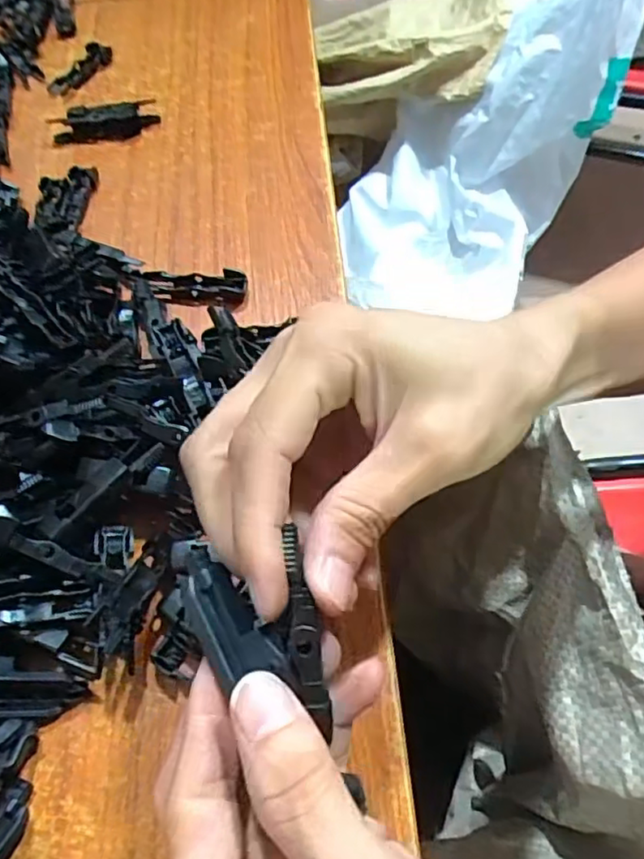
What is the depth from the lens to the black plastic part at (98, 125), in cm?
38.2
